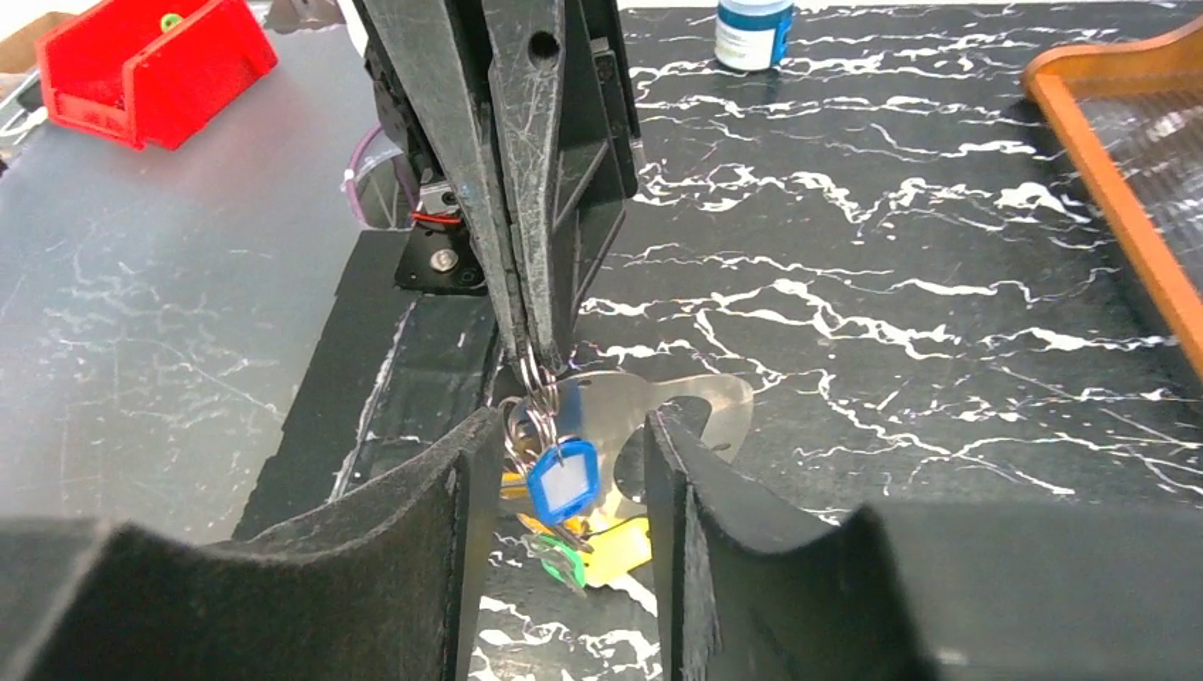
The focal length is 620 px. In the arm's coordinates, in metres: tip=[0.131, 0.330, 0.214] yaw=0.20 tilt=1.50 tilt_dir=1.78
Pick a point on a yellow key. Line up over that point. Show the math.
Yellow key: pixel (633, 546)
Where the gripper would land: (580, 463)
Gap right in the picture ≈ 0.011 m
Gap up in the picture ≈ 0.025 m (as if seen from straight overhead; perspective puts the point's pixel below the landing spot)
Picture right, in the arm's axes = (cos(yaw), sin(yaw)) = (cos(0.20), sin(0.20)) = (0.980, 0.199)
Picture up, in the arm's axes = (-sin(yaw), cos(yaw)) = (-0.199, 0.980)
Move = gap right × picture right + gap up × picture up = 0.011 × (0.980, 0.199) + 0.025 × (-0.199, 0.980) = (0.006, 0.027) m
Goal = tip + move = (0.131, 0.330) + (0.006, 0.027) = (0.137, 0.357) m
Length of the move = √(0.006² + 0.027²) = 0.028 m
Lined up to begin with (within 0.02 m)? 0.028 ≥ 0.02, so no
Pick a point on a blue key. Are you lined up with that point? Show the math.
Blue key: pixel (562, 478)
Where the gripper would land: (580, 463)
Gap right in the picture ≈ -0.006 m
Gap up in the picture ≈ -0.003 m
Picture right, in the arm's axes = (cos(yaw), sin(yaw)) = (cos(0.20), sin(0.20)) = (0.980, 0.199)
Picture up, in the arm's axes = (-sin(yaw), cos(yaw)) = (-0.199, 0.980)
Move = gap right × picture right + gap up × picture up = -0.006 × (0.980, 0.199) + (-0.003) × (-0.199, 0.980) = (-0.005, -0.004) m
Goal = tip + move = (0.131, 0.330) + (-0.005, -0.004) = (0.126, 0.326) m
Length of the move = √((-0.005)² + (-0.004)²) = 0.006 m
Lined up (within 0.02 m)? 0.006 < 0.02, so yes
